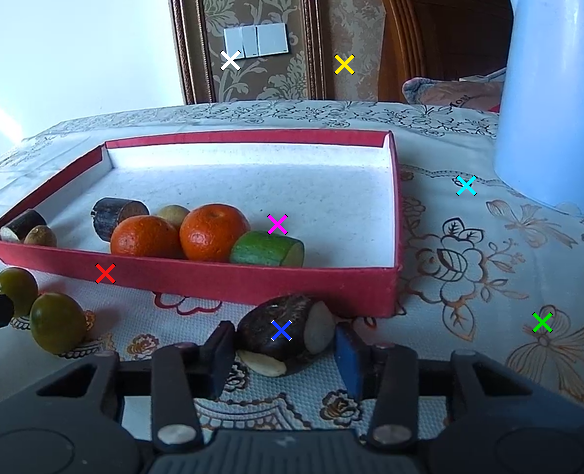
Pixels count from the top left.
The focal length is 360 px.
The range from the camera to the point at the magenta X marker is 25 centimetres.
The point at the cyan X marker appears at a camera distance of 29 centimetres.
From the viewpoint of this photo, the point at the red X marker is 20 centimetres away.
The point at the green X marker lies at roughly 16 centimetres from the camera.
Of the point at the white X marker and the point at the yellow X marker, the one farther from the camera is the point at the yellow X marker.
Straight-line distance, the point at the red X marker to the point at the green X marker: 25 centimetres.
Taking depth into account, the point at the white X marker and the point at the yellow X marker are 38 centimetres apart.
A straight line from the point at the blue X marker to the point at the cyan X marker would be 24 centimetres long.
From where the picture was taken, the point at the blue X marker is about 13 centimetres away.
